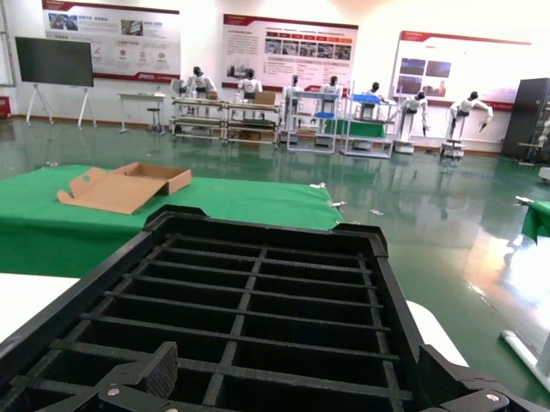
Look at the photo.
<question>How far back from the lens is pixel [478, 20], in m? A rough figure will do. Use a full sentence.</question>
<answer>Pixel [478, 20] appears at a camera distance of 7.09 meters.</answer>
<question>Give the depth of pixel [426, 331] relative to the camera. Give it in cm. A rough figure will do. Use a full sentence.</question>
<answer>The range from the camera to pixel [426, 331] is 55 centimeters.</answer>
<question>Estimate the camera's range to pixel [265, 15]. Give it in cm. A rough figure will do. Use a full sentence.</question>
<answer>From the viewpoint of this photo, pixel [265, 15] is 697 centimeters away.</answer>
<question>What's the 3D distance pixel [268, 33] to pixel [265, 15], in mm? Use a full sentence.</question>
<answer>A straight line from pixel [268, 33] to pixel [265, 15] would be 353 millimeters long.</answer>
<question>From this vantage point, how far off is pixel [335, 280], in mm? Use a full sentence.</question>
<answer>From the viewpoint of this photo, pixel [335, 280] is 438 millimeters away.</answer>
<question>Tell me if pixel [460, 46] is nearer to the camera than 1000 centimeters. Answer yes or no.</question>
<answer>yes</answer>
